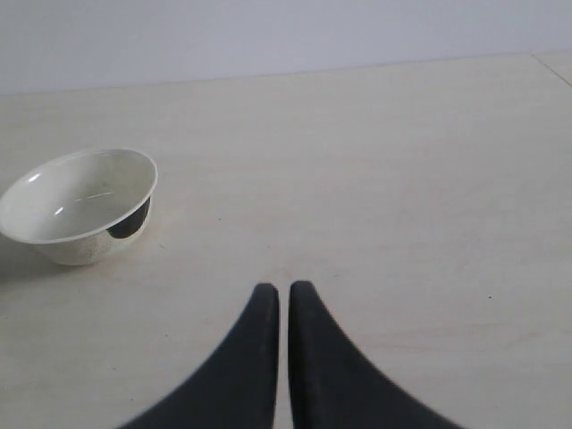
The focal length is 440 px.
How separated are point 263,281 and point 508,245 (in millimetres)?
200

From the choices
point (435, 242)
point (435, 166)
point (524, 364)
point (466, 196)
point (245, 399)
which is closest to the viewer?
point (245, 399)

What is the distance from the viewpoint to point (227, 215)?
0.411m

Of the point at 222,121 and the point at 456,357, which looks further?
the point at 222,121

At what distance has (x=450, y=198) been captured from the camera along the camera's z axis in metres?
0.410

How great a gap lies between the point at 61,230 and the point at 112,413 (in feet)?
0.611

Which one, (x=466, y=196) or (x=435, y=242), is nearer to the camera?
(x=435, y=242)

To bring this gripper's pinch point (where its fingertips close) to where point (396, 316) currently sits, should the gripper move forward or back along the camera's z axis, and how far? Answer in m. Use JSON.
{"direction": "forward", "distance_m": 0.191}

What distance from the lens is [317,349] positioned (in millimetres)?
82

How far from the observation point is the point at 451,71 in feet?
2.099

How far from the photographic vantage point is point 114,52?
2.073 feet

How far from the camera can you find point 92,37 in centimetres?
61.7

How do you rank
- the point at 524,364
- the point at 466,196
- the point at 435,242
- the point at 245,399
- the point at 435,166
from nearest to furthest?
1. the point at 245,399
2. the point at 524,364
3. the point at 435,242
4. the point at 466,196
5. the point at 435,166

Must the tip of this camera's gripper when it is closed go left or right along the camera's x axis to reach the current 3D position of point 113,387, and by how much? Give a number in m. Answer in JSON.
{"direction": "left", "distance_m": 0.108}

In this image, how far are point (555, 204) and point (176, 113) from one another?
1.464 ft

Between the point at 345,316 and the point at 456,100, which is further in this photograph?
the point at 456,100

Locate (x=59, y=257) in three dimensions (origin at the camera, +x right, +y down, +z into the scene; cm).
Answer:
(-17.3, 4.7, 34.2)

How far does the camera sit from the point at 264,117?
56.3 centimetres

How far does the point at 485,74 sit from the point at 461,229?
1.118 feet

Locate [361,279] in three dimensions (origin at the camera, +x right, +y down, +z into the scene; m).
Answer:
(0.059, 0.063, 0.339)

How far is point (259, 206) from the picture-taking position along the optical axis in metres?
0.419

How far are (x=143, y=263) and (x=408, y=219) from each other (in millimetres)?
231

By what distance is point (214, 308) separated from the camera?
1.070 ft

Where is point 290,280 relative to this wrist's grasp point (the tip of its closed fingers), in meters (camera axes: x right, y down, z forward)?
(0.005, 0.033, 0.223)

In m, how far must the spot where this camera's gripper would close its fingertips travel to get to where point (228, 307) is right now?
0.216

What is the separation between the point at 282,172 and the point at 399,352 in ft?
0.750

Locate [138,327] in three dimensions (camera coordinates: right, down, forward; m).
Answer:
(-0.105, 0.094, 0.317)
